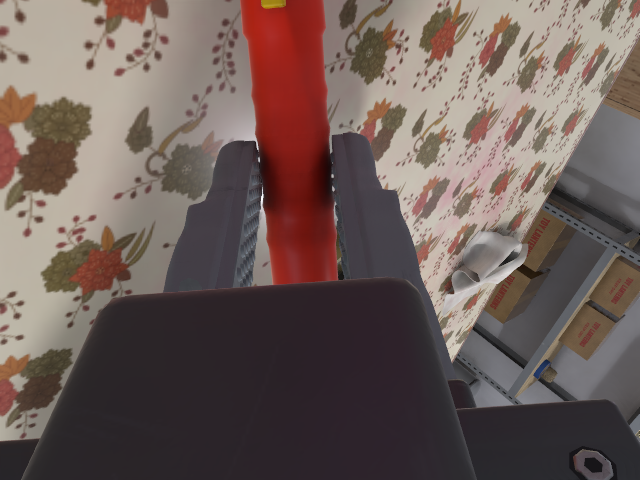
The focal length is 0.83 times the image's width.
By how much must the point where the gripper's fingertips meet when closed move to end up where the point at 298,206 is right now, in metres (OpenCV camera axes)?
(0.001, 0.015, -0.011)

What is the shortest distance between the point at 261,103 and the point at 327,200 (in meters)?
0.034

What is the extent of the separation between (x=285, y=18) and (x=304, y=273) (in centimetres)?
7.2

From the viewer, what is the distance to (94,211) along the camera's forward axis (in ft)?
0.692

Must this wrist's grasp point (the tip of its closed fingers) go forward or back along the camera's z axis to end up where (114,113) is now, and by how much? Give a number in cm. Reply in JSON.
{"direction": "forward", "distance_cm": 2.7}

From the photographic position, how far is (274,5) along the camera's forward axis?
137 mm

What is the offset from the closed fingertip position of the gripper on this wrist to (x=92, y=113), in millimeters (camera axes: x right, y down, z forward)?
(-73, -20, 21)

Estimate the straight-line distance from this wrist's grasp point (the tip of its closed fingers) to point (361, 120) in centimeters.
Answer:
13.9

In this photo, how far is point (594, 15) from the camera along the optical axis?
1.401ft

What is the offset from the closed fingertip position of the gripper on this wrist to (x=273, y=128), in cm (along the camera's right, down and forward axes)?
(-0.6, -0.7, -1.6)

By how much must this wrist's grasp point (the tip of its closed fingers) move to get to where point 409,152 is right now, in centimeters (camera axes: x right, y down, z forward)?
(6.6, -3.3, 18.3)

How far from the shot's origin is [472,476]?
0.115ft

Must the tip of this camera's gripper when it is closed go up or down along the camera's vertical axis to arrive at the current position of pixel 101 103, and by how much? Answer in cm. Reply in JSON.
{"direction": "up", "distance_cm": 2.4}

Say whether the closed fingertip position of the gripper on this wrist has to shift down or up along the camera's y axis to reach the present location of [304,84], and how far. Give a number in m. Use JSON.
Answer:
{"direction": "up", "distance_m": 0.018}

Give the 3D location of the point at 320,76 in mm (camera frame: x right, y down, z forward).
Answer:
(0, -46, 151)

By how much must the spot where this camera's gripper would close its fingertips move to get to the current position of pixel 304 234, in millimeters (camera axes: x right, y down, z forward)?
(3, 23, -8)

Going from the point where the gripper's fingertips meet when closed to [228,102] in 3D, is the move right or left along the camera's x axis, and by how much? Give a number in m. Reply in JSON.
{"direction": "left", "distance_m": 0.031}

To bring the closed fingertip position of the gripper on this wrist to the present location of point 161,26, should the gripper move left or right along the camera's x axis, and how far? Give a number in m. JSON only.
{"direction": "left", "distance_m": 0.048}

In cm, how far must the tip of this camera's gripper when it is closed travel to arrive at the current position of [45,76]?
8.5

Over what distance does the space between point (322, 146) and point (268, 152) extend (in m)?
0.016
